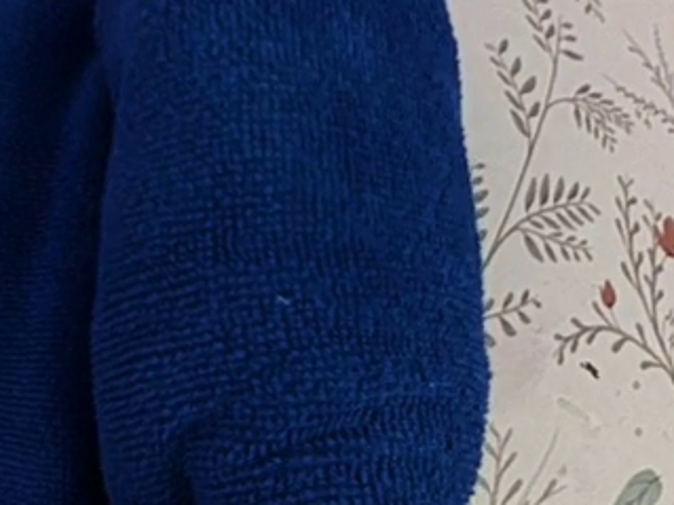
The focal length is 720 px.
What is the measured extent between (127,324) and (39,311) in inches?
1.68

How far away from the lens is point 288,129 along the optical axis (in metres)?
0.081

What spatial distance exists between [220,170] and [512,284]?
0.096 metres

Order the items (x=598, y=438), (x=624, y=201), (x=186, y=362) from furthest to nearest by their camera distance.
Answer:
(x=624, y=201)
(x=598, y=438)
(x=186, y=362)

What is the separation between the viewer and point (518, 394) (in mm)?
150

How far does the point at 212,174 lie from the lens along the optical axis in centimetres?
7.9

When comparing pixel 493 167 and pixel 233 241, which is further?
pixel 493 167

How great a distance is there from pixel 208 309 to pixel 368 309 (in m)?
0.017

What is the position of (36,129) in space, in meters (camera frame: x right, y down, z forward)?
(-0.055, -0.022, 0.123)

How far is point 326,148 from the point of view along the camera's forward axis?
8.2cm

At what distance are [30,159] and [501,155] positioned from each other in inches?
4.18

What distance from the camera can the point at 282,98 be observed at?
0.082 metres

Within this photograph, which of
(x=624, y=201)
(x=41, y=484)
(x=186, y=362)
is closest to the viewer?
(x=186, y=362)

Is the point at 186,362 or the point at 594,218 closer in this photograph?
the point at 186,362

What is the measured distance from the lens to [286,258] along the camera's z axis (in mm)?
77

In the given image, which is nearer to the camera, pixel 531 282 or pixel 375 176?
pixel 375 176

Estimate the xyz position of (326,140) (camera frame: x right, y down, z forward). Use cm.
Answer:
(-0.1, -1.3, 8.2)

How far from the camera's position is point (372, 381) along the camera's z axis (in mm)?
76

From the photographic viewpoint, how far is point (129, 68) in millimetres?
89

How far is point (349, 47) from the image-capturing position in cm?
8.8

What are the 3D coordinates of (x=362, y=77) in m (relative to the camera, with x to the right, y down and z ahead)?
(0.003, -0.022, 0.087)
